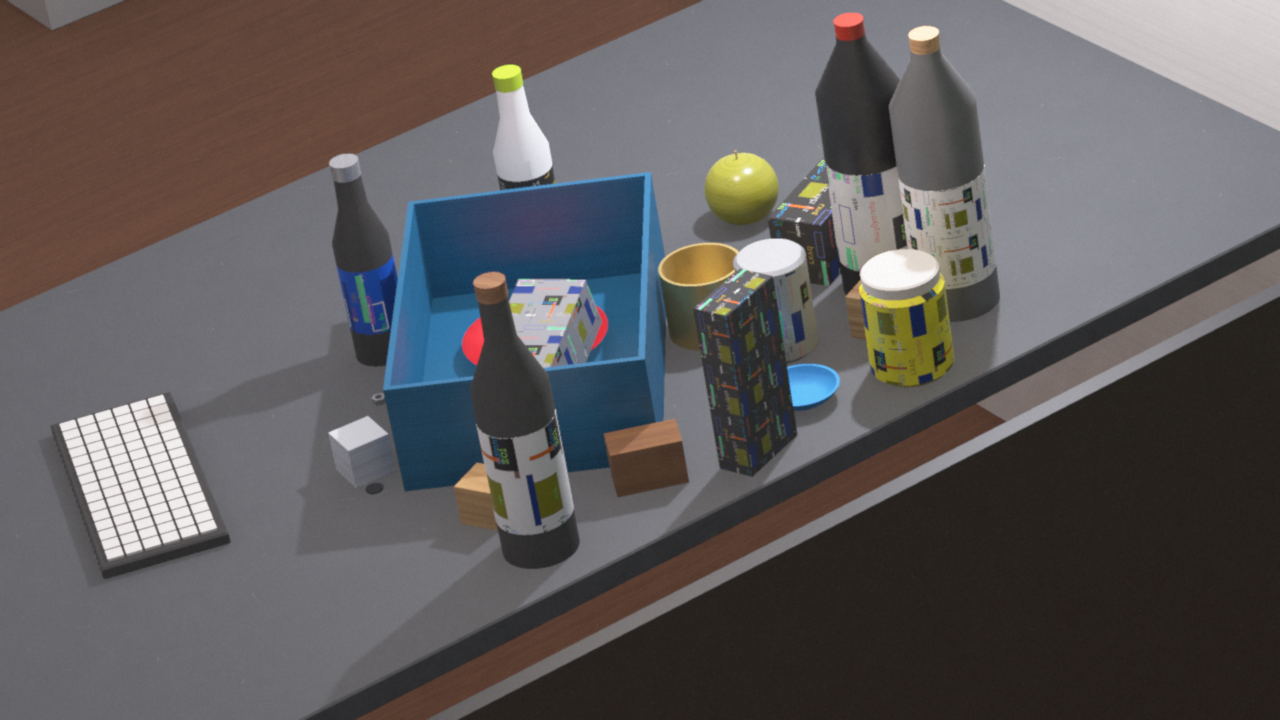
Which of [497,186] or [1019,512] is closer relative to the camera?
[1019,512]

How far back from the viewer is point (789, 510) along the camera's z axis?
5211 mm

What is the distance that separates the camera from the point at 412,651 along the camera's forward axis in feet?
12.961

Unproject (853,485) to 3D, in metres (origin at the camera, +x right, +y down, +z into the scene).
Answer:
(0.266, 0.156, 5.237)

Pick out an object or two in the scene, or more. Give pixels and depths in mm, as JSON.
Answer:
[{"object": "jar", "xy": [906, 318], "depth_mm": 4169}, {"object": "box", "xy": [745, 372], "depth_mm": 4071}]

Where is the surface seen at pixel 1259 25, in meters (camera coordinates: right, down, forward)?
(0.663, -0.358, 4.503)

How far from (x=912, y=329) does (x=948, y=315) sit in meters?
0.054

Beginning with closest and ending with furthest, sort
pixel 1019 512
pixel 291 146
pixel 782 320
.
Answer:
pixel 1019 512
pixel 782 320
pixel 291 146

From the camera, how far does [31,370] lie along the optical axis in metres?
4.512

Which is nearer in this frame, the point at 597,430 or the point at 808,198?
the point at 597,430

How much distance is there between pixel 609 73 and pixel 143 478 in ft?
3.017

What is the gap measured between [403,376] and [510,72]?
389 millimetres

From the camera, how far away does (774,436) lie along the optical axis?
162.86 inches

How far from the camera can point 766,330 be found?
13.407 feet

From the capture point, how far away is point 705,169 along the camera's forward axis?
15.324 feet

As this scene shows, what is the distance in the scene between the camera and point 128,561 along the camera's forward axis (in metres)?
4.134

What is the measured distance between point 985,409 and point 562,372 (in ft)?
4.362

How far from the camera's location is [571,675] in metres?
3.694
